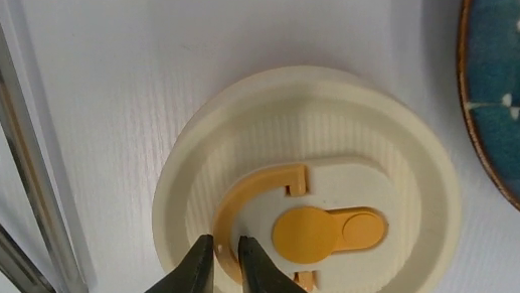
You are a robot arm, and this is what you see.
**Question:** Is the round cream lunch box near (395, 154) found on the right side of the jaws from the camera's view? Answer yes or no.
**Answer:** Yes.

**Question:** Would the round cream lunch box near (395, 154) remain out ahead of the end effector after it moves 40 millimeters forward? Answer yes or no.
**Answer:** No.

